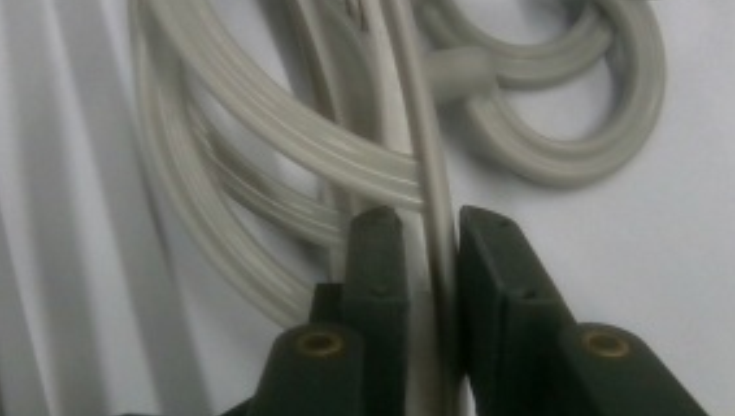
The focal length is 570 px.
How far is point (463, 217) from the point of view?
3.82 inches

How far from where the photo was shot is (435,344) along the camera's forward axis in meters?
0.094

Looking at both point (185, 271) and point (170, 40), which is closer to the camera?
point (170, 40)

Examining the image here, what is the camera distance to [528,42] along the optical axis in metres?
0.157

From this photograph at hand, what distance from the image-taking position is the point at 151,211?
0.455 feet

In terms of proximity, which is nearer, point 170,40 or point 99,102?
point 170,40

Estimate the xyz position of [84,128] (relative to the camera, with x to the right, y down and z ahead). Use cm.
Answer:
(-7.1, -2.0, 14.2)

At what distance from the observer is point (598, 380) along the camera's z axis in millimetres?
63

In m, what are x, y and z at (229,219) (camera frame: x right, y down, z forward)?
(-0.024, 0.002, 0.100)

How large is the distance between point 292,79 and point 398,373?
0.095 metres

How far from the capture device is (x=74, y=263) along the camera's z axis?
0.135 m

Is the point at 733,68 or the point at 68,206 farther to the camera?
the point at 733,68

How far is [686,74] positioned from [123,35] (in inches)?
6.11

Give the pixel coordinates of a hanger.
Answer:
(414, 146)

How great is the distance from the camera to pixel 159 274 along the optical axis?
0.136 m

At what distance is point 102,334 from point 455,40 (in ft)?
0.374

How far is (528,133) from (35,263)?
0.413 feet

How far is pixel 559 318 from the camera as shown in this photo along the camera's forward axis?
0.242 feet
